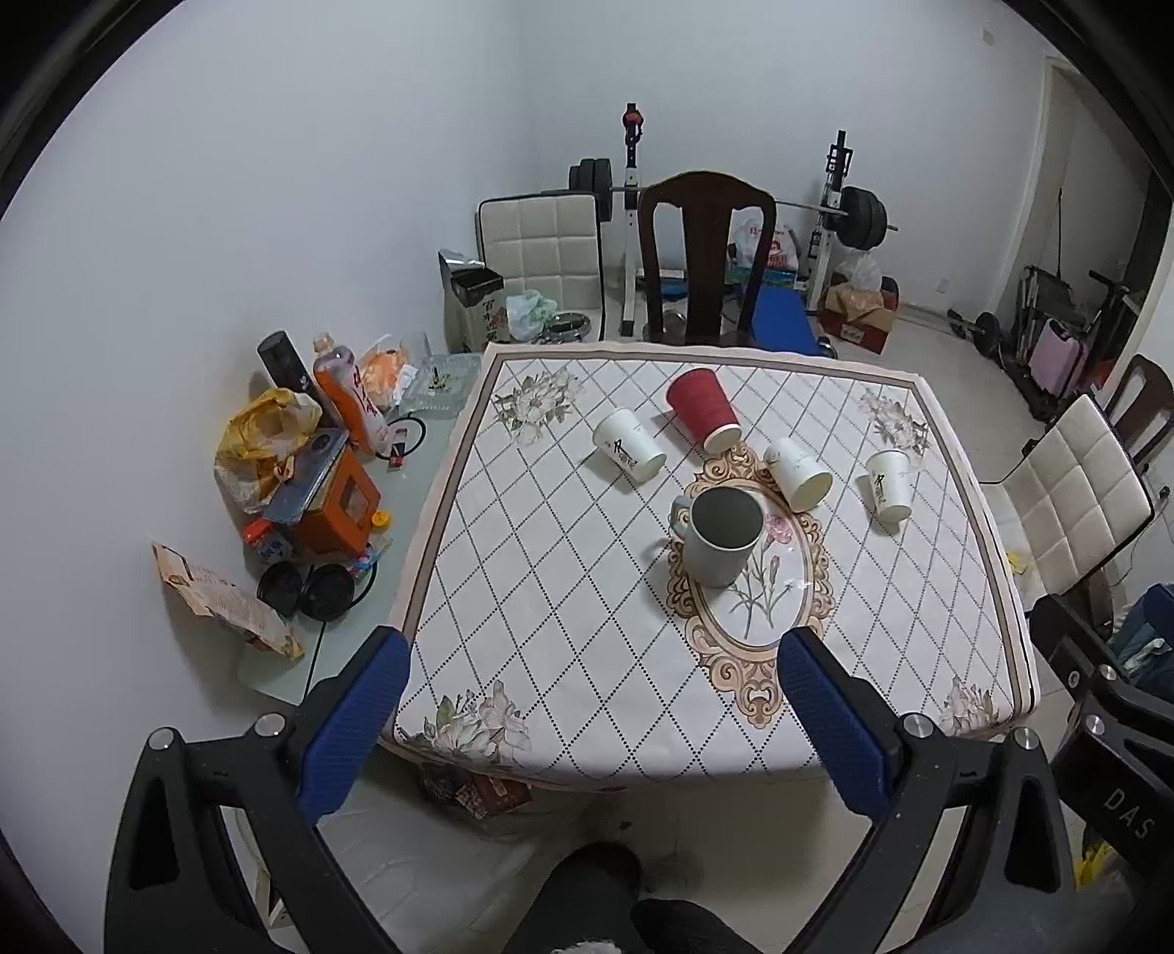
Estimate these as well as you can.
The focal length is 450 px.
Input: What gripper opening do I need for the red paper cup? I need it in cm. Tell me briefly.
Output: Just about 7.8 cm.
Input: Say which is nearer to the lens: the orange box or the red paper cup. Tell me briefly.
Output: The orange box, by the look of it.
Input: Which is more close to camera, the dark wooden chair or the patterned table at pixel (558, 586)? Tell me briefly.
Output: The patterned table sits closer.
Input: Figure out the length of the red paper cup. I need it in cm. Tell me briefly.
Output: I'd guess 13.1 cm.
